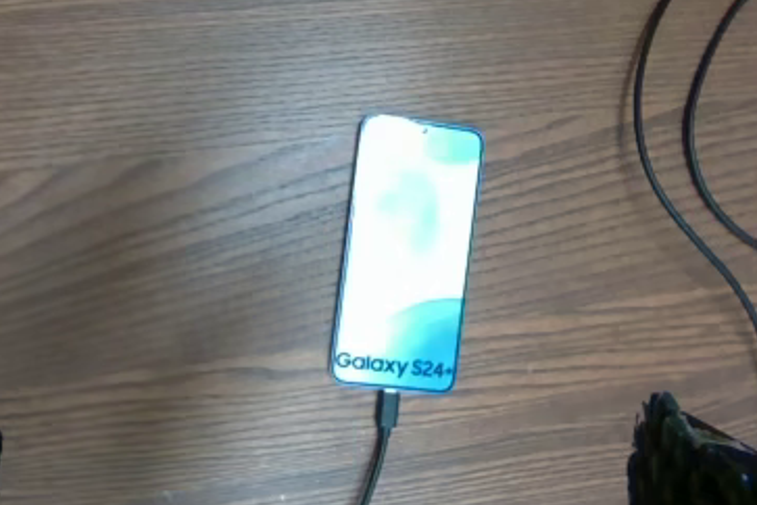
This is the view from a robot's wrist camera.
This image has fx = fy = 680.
Give me the width of the phone at 418,157, please. Answer: 7.3 cm
For this image, determine the depth of the phone at 418,157. Answer: 40.2 cm
Before I go further, how long is the phone at 418,157? Answer: 15.7 cm
